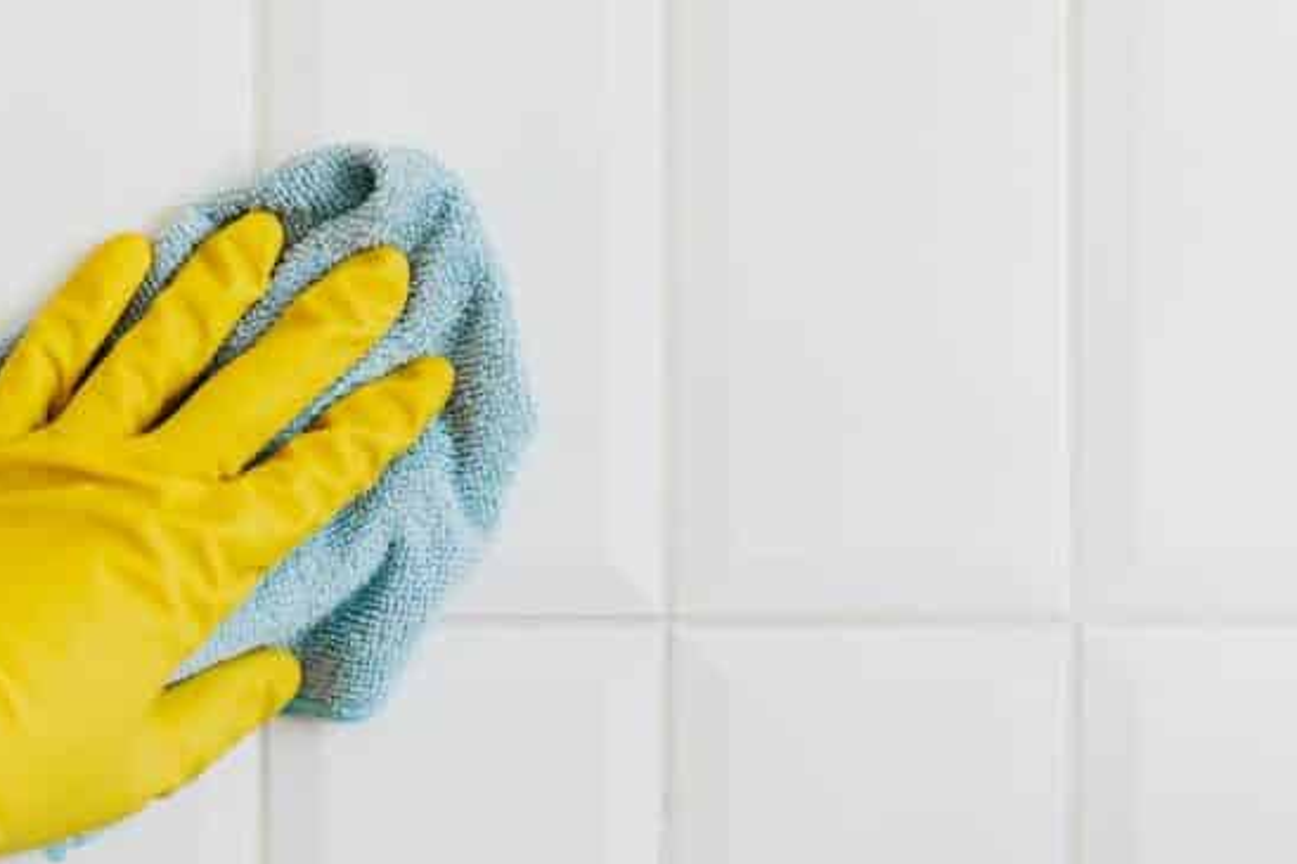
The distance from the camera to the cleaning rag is thirty-four inches.
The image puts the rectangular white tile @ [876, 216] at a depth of thirty-five inches.
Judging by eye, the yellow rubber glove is thirty-one inches from the camera.
